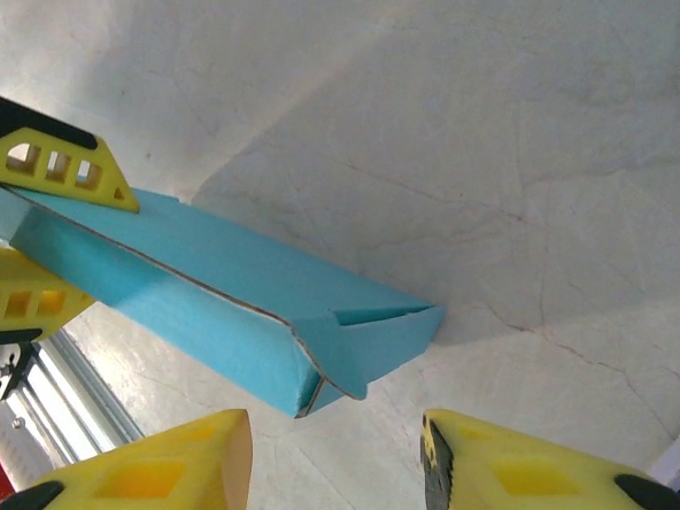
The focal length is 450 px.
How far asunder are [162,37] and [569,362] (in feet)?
1.135

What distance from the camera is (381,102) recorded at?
0.257 m

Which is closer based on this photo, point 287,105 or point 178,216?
point 178,216

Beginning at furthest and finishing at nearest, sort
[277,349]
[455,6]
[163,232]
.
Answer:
[455,6], [163,232], [277,349]

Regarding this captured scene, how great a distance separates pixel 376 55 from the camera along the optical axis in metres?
0.259

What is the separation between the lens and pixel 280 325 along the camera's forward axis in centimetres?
12.2

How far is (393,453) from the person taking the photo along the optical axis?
250 mm

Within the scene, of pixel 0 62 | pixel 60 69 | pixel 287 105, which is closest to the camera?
pixel 287 105

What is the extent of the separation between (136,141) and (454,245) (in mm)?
258

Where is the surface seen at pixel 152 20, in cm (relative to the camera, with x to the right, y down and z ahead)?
(-14.4, -18.0, 34.1)

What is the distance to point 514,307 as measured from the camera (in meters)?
0.224

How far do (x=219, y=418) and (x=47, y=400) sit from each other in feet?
1.327

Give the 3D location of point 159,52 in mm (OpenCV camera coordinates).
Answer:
(-137, -153, 338)

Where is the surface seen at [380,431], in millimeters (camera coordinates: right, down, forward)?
(23, 100, 253)

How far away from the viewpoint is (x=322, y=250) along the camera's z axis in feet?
0.894

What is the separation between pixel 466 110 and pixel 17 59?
433mm

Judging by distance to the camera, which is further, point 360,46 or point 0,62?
point 0,62

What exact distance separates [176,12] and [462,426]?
0.356 m

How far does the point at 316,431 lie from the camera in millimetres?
272

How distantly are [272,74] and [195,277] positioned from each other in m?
0.201

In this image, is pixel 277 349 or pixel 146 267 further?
pixel 146 267

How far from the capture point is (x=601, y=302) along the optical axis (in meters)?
0.208

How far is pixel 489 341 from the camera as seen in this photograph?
0.750ft
